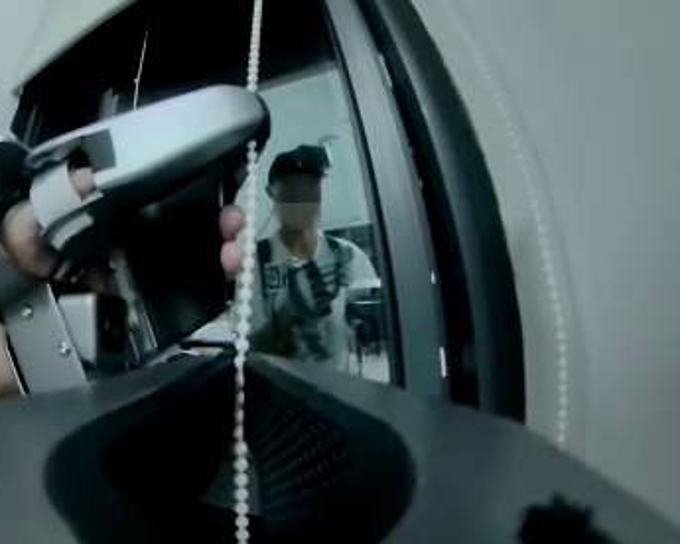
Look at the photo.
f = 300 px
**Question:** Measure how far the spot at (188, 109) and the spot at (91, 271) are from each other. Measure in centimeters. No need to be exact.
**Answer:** 9

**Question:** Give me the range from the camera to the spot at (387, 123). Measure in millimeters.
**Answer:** 275

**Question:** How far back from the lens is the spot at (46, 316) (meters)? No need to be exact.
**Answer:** 0.09

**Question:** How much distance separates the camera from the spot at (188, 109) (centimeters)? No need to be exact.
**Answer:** 9

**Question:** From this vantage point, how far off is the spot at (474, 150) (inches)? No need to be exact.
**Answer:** 9

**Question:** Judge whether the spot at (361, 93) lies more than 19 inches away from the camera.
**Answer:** nope

